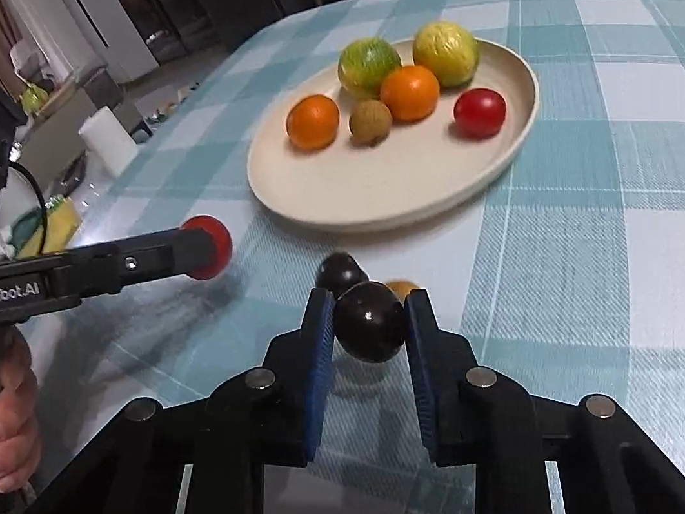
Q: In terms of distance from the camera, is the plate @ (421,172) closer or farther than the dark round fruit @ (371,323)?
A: Farther
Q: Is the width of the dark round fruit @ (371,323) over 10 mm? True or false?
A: True
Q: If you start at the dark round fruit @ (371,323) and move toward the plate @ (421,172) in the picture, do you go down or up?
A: Up
